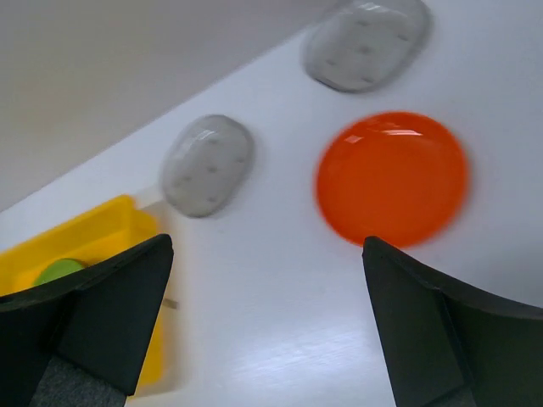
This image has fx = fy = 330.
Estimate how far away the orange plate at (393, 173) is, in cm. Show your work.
Actual size ~ 14.9 cm
Edge pixels: (316, 179), (467, 179)
Size in the image = 467 - 316 = 151 px
Distance = focal length * actual size / size in the image = 330 * 14.9 / 151 = 32.6 cm
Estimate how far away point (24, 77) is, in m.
0.435
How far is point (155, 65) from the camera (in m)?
0.468
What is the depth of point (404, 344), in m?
0.101
